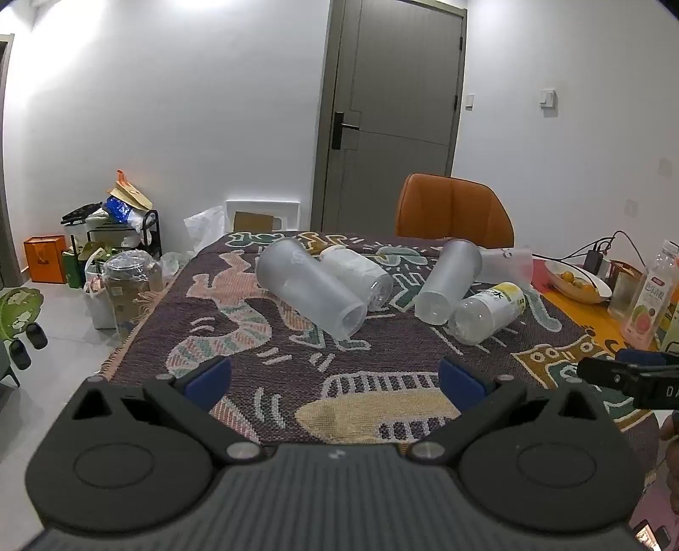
Input: Camera-to-surface at (411, 215) range? No need to be exact.
Output: 938 mm
Input: What is the depth value of the surface at (117, 56)? No need to be exact.
Output: 1188 mm
Input: Which of the surface at (154, 60) and the surface at (541, 218) is at the front, depth-wise?
Output: The surface at (541, 218)
Input: How far does the camera sit from the surface at (116, 336)? No need to be exact.
Output: 1326 mm
Input: When you look at this photo, can you tell me which of the two, the surface at (579, 201) or the surface at (403, 124), is positioned farther away from the camera that took it?
Output: The surface at (403, 124)
Input: I'm wondering how far the surface at (117, 56) is from the surface at (403, 124). No need to be exact.
Output: 1873 mm
